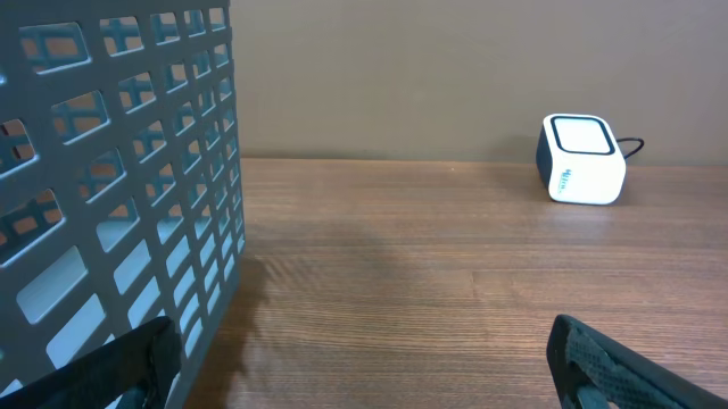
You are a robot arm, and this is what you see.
Q1. Which side would I find the basket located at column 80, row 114 on relative to my fingers, left or right? Use a full sentence.
A1. Horizontally, the basket is offset from the gripper to the left.

Q2. How far is the basket from where the picture was taken (m)? Use a full sentence.
A2. The basket has a depth from the camera of 0.340 m.

